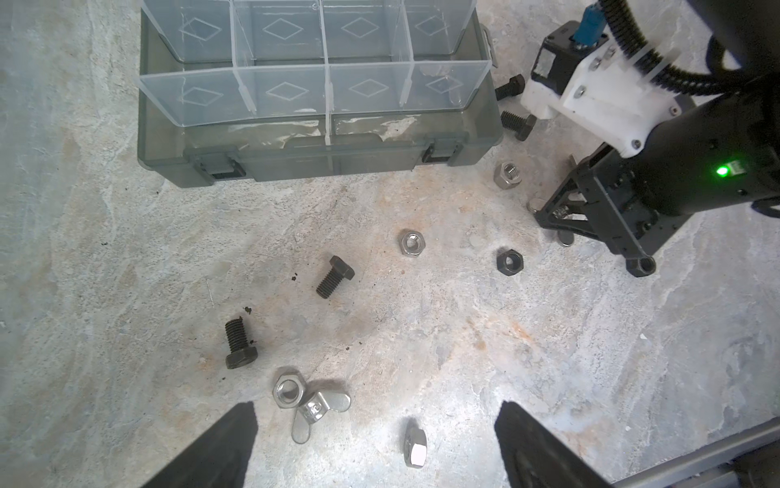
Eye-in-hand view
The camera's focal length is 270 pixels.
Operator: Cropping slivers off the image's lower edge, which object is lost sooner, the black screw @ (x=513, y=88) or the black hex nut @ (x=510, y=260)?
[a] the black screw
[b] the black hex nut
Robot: [b]
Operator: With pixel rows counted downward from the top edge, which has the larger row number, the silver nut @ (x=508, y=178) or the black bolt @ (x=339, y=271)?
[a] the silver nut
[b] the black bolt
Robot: [b]
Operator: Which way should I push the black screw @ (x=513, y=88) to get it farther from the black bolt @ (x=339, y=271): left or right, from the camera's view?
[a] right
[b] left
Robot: [a]
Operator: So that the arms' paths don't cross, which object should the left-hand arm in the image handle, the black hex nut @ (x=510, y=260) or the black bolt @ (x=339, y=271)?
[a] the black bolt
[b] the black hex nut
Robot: [a]
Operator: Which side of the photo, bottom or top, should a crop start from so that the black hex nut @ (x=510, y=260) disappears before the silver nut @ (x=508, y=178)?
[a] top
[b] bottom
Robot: [b]
